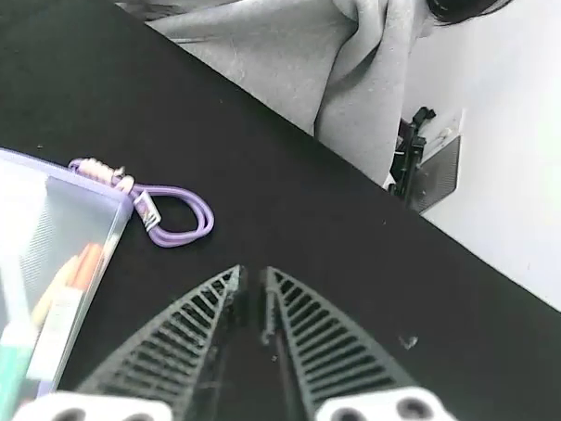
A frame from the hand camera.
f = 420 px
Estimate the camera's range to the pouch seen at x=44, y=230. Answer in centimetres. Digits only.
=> 32.5
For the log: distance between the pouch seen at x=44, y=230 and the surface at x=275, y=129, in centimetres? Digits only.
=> 26.7
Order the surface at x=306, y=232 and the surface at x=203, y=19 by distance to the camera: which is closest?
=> surface at x=306, y=232
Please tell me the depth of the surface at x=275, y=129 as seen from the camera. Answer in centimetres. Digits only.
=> 49.2
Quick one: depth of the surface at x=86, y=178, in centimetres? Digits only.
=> 35.9
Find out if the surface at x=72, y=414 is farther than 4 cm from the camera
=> yes
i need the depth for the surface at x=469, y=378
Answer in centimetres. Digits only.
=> 43.0
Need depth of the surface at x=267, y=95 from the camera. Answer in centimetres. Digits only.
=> 53.6
